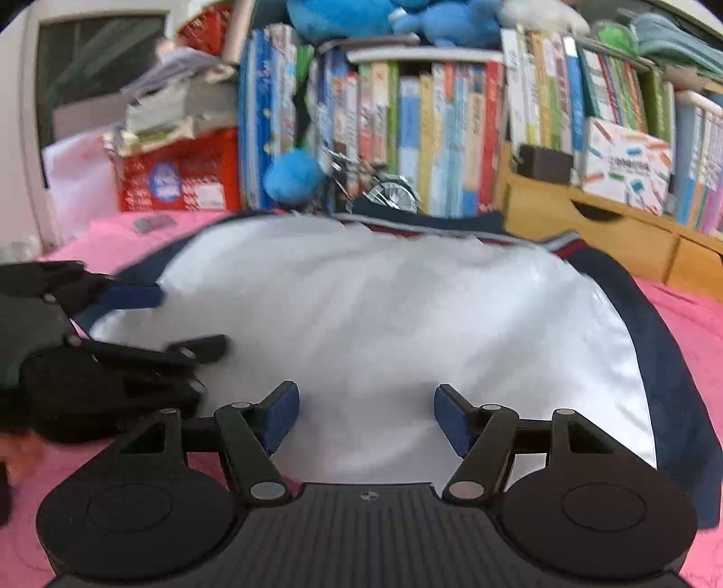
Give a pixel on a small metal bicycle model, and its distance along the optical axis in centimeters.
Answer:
(380, 190), 43.4 centimeters

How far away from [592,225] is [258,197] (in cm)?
46.1

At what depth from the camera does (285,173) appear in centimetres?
40.3

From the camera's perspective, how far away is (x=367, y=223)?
0.353 metres

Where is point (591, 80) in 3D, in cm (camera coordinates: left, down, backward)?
(-29.2, -30.4, -29.1)

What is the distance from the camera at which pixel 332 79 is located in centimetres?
37.7

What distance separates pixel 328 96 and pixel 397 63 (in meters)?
0.104

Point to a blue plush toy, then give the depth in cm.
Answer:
[294,177], 40.3 cm

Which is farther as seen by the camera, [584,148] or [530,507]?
[584,148]

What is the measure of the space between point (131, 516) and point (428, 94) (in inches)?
18.64

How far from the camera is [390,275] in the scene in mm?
213

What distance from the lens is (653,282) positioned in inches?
12.43

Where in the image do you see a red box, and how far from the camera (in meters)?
[181, 177], 0.484 meters

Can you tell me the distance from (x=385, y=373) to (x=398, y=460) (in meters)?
0.045

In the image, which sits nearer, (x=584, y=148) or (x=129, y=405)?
(x=129, y=405)

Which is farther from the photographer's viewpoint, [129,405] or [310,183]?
[310,183]

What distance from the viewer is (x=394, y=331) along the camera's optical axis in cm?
18.7

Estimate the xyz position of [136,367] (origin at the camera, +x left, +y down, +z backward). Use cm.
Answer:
(11.0, 2.6, -13.3)

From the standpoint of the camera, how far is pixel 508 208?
364 millimetres

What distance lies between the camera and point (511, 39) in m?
0.304
